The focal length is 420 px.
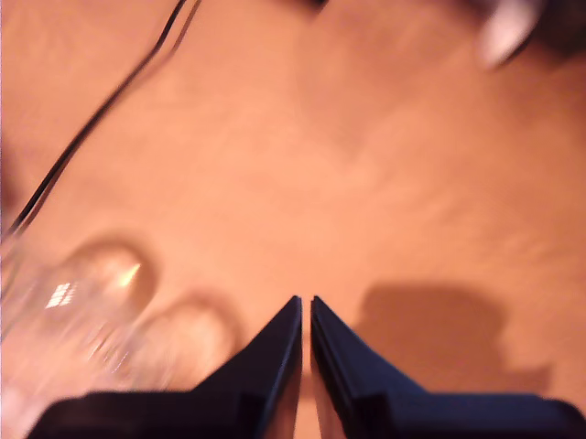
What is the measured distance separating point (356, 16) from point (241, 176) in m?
0.199

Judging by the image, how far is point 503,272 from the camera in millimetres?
339

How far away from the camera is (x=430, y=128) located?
1.223 feet

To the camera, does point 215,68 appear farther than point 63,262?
Yes

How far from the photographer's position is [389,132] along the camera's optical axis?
1.203 ft

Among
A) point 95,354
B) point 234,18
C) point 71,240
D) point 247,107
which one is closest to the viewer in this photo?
point 95,354

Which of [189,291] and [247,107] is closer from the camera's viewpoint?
[189,291]

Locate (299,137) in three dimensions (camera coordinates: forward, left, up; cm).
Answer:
(35.4, -0.1, 7.0)

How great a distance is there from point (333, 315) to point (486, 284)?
0.863 feet

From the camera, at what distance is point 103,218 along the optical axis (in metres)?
0.313

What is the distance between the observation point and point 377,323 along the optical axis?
1.029ft

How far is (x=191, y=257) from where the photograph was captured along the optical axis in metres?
0.312

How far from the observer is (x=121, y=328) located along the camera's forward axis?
0.291 metres

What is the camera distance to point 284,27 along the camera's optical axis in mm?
386

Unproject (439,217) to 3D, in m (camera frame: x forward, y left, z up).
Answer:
(0.347, -0.117, 0.002)

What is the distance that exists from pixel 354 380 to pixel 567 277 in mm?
336

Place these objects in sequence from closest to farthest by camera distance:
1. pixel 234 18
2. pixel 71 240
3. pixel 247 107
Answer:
pixel 71 240 → pixel 247 107 → pixel 234 18

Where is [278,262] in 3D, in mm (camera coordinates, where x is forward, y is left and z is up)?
(319, 15, -33)

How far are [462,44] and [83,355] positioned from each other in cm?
41.9

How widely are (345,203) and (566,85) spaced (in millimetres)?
259

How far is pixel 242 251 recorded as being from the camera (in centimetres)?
31.8

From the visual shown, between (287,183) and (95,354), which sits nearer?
(95,354)

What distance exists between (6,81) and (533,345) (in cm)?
46.6
